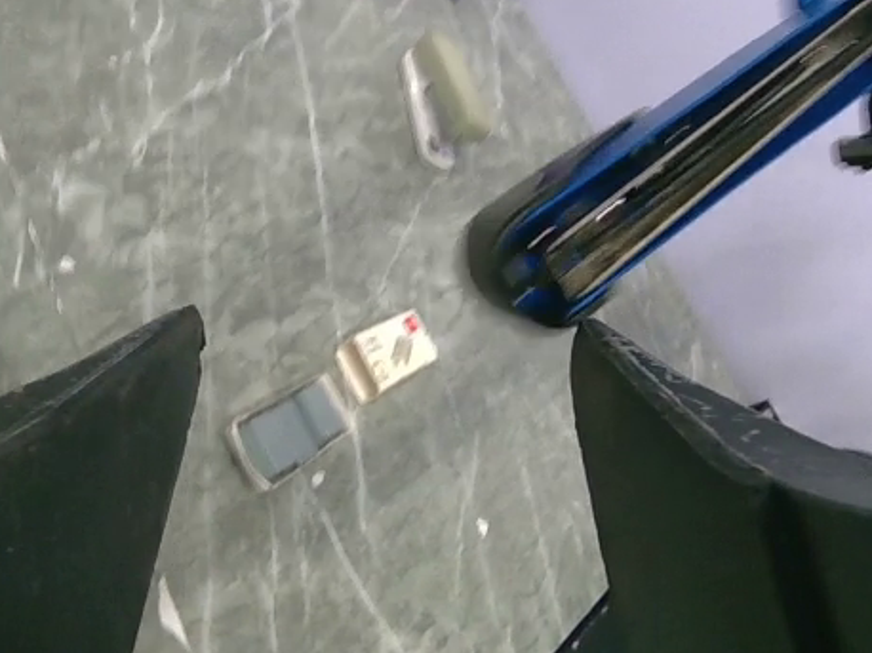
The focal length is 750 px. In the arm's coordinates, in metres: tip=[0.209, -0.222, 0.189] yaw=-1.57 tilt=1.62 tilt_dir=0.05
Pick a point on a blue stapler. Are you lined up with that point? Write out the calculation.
Blue stapler: at (554, 242)
Going straight down, the gripper lands at: (38, 558)
Offset right in the image: about 0.016 m
Offset up in the image: about 0.013 m
Image right, in the arm's axes = (cos(yaw), sin(yaw)) = (cos(-1.57), sin(-1.57)) = (0.001, -1.000)
Image up, in the arm's axes = (-sin(yaw), cos(yaw)) = (1.000, 0.001)
Move = offset right * image right + offset up * image up = 0.016 * (0.001, -1.000) + 0.013 * (1.000, 0.001) = (0.013, -0.016) m
New position = tip + move = (0.209, -0.222) + (0.013, -0.016) = (0.222, -0.238) m
Distance to move = sqrt(0.013^2 + (-0.016)^2) = 0.021 m
Lined up (within 0.02 m)? 0.021 >= 0.02, so no
